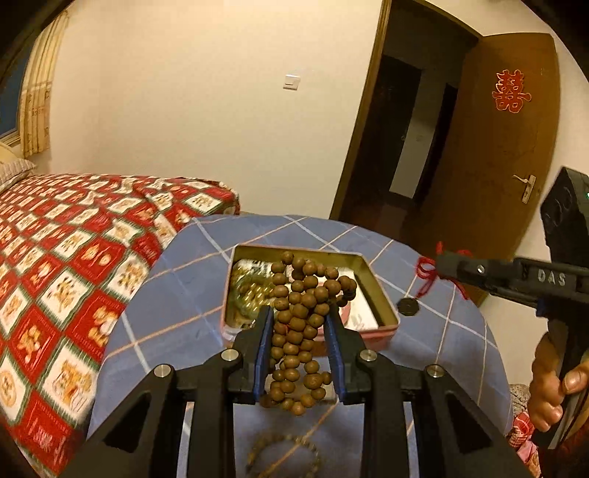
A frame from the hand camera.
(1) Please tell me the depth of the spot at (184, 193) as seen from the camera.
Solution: 51.5 cm
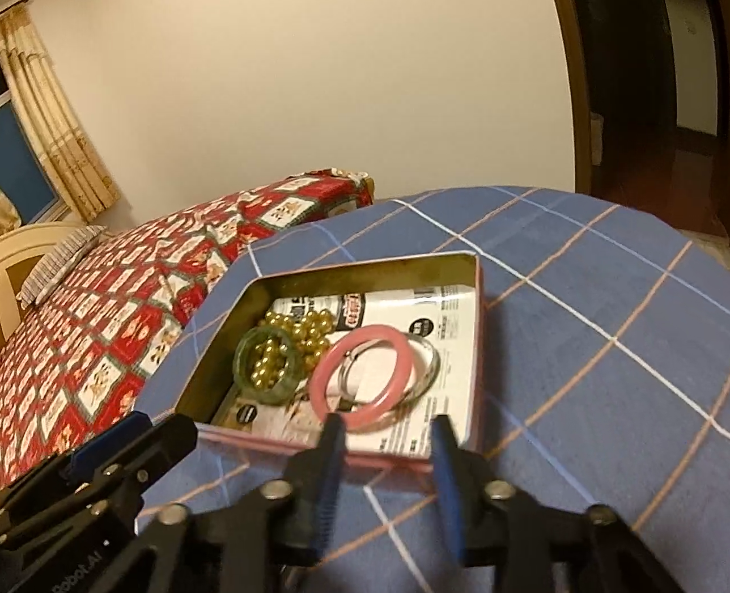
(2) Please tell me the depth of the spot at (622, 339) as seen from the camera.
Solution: 18.5 cm
